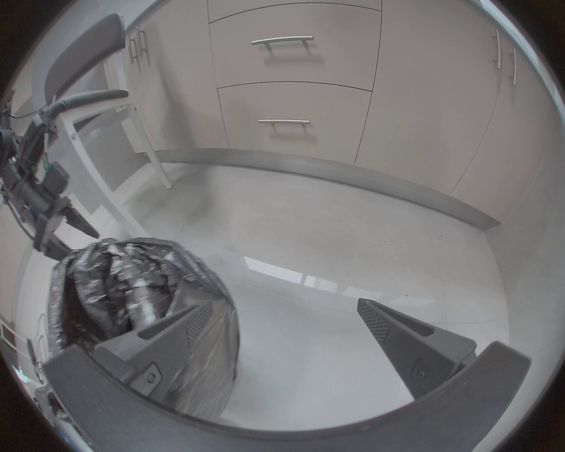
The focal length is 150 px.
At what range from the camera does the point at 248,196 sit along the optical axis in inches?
20.34

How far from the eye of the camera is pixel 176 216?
1.526 ft

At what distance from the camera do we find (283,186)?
0.548 m

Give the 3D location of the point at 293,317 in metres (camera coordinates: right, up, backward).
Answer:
(0.023, -0.186, -0.282)

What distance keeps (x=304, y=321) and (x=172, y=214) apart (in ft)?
1.752

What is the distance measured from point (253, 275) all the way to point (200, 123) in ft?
1.888

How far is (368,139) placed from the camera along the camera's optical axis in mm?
364

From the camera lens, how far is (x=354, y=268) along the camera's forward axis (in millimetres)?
344

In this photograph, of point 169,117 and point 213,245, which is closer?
point 213,245

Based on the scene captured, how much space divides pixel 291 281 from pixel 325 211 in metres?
0.245

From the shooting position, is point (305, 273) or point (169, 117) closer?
point (305, 273)

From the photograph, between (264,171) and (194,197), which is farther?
(264,171)

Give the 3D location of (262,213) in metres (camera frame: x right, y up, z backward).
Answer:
(-0.062, 0.039, -0.464)

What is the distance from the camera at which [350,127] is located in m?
0.359

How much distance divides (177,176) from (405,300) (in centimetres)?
97.5

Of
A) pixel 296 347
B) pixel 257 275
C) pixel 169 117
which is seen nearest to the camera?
pixel 296 347

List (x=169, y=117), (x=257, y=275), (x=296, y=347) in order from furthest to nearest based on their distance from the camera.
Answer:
1. (x=169, y=117)
2. (x=257, y=275)
3. (x=296, y=347)

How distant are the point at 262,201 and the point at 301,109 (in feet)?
1.000

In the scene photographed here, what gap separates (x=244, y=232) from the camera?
420 mm

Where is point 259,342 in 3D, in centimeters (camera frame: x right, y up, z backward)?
(-4.5, -22.7, -25.0)

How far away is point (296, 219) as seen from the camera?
17.53 inches

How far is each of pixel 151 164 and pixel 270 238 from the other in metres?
1.013

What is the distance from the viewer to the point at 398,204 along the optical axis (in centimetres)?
48.8
